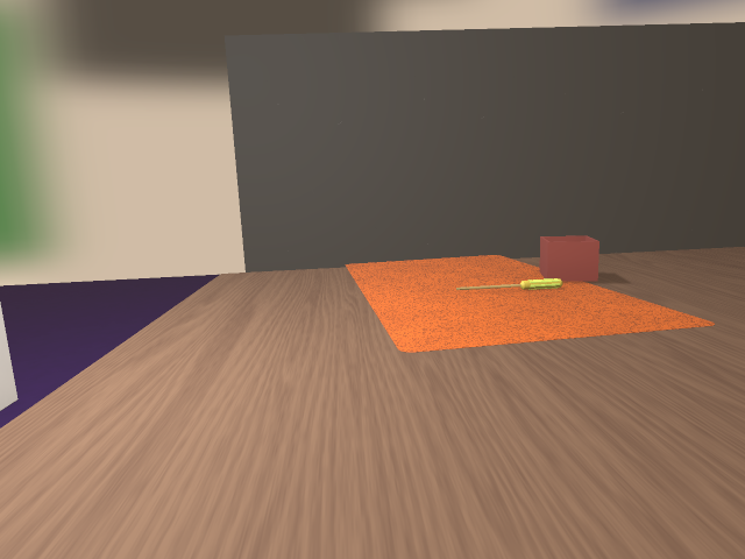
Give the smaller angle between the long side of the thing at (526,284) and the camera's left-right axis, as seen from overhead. About 4 deg
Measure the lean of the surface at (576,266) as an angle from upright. About 0 deg
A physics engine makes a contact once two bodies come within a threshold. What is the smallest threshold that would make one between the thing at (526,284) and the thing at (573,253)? About 35 mm
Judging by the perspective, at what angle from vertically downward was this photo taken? About 80 deg
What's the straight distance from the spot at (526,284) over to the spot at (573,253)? About 88 mm
